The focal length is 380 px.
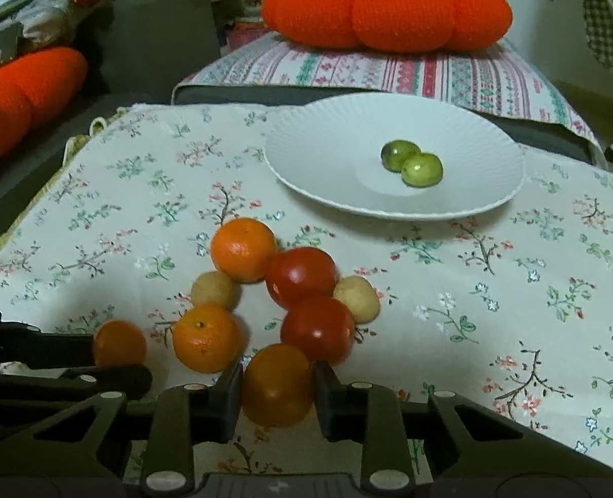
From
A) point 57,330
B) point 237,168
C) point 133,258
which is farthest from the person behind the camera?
point 237,168

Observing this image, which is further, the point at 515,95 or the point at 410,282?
the point at 515,95

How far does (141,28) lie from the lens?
1.540ft

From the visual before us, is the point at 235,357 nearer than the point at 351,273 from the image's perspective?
Yes

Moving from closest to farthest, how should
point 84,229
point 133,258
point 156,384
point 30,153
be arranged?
1. point 156,384
2. point 133,258
3. point 84,229
4. point 30,153

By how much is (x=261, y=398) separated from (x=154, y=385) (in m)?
0.095

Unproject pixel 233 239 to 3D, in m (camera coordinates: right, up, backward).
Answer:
(-0.045, 0.006, -0.232)

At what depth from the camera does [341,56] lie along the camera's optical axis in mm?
449

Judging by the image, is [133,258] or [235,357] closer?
[235,357]

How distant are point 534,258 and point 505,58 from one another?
0.385 meters

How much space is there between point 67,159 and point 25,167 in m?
0.059

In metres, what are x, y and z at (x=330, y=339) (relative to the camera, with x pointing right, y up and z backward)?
(0.012, -0.044, -0.182)

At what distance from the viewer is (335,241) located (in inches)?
10.45

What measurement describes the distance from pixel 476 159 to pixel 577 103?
175.1cm

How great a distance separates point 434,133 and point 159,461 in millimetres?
356

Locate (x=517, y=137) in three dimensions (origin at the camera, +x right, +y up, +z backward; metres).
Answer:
(0.241, 0.131, -0.371)

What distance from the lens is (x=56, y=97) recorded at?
0.410 m

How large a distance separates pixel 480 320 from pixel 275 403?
14.3 cm

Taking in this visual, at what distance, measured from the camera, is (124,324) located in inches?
7.08

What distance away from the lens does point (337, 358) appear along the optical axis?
0.605ft

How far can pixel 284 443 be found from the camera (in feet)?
0.535

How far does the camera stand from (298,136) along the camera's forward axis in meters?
0.327

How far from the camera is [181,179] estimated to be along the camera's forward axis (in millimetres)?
346
